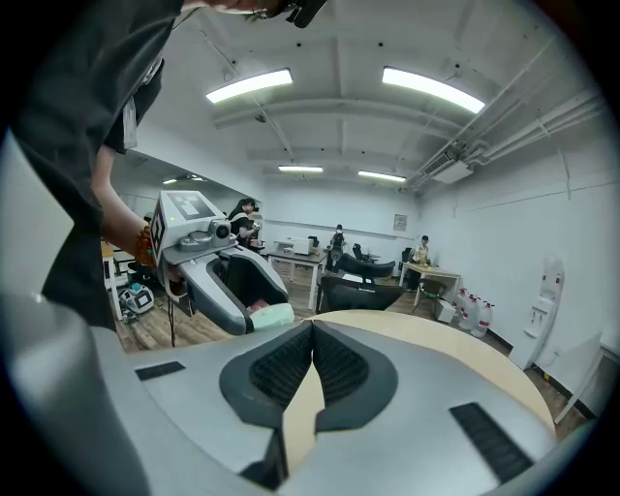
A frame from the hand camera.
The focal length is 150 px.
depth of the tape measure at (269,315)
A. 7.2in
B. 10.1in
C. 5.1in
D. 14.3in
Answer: C. 5.1in
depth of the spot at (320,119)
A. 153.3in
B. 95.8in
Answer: B. 95.8in
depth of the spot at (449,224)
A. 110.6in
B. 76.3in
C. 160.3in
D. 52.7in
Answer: A. 110.6in
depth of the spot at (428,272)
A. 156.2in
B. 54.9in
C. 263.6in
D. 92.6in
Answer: D. 92.6in
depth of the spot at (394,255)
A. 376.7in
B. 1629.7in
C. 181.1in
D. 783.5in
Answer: C. 181.1in
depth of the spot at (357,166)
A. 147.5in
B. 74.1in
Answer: A. 147.5in
